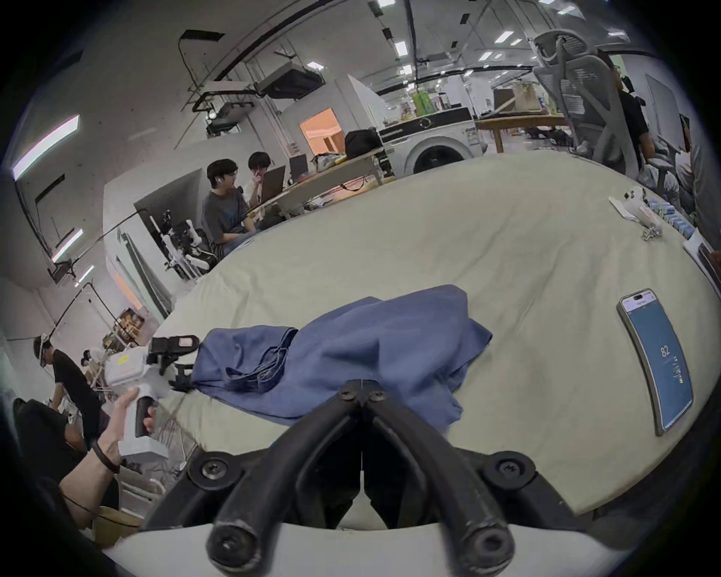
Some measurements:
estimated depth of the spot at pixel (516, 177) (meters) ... 0.45
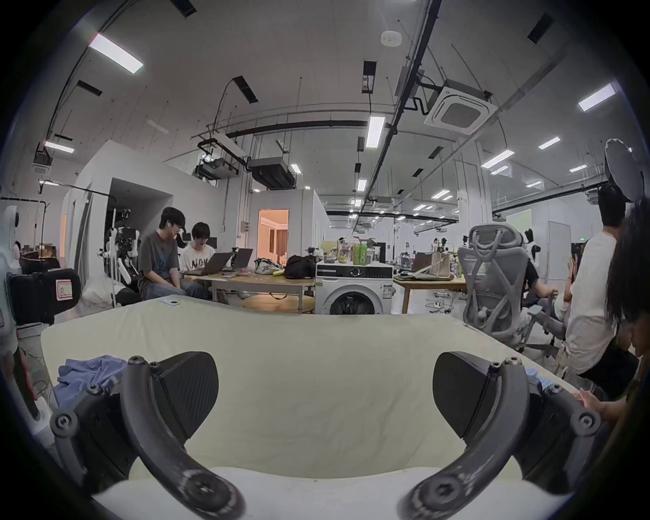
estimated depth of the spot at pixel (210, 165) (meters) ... 4.62
